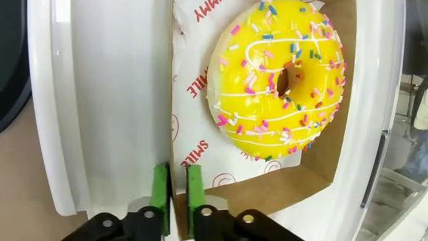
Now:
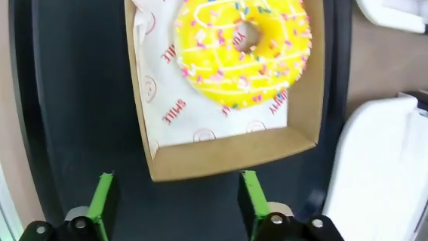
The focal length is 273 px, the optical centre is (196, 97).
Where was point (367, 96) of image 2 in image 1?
out of view
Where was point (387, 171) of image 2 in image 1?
hidden
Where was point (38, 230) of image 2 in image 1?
on the gripper
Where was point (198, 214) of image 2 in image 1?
out of view
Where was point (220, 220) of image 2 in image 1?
out of view
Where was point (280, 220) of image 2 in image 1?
on the gripper
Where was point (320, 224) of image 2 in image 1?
on the gripper
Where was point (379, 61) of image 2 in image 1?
out of view
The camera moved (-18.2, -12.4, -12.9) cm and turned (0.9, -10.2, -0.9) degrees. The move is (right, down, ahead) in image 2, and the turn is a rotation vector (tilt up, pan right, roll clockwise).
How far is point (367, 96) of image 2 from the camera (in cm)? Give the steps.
Same point in image 1: out of view, so can't triangulate
Estimated depth ≈ 24.9 cm
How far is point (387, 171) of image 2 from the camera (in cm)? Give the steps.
Same point in image 1: hidden, so can't triangulate
Estimated depth ≈ 28.9 cm
